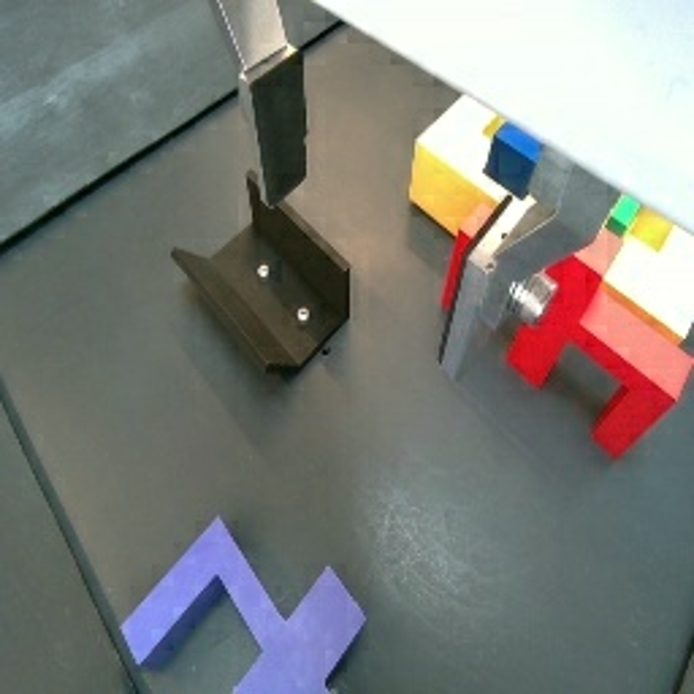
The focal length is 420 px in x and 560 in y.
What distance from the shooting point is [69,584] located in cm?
25.4

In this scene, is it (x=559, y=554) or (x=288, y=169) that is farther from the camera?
(x=559, y=554)

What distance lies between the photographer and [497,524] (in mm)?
283

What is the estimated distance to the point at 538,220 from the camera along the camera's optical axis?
89 mm

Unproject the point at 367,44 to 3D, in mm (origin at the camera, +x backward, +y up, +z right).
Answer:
(-538, 290, 36)

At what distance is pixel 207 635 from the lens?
0.26 metres

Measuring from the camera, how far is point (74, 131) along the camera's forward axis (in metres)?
0.41

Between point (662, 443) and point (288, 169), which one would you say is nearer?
point (288, 169)

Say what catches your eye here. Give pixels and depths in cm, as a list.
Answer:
- black fixture (267, 294): 35.9 cm
- red cross-shaped block (605, 332): 26.8 cm

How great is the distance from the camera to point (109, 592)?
0.27 m

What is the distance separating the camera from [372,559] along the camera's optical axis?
0.896 feet

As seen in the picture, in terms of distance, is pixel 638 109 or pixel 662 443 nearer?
pixel 638 109

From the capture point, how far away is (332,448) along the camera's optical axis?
306 millimetres

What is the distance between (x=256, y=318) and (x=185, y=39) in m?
0.28

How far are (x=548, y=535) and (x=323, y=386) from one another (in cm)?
17.4

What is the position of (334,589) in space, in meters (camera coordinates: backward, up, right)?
(-0.238, -0.103, -0.003)

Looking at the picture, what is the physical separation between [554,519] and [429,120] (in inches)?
13.30

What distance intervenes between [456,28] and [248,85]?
0.301ft
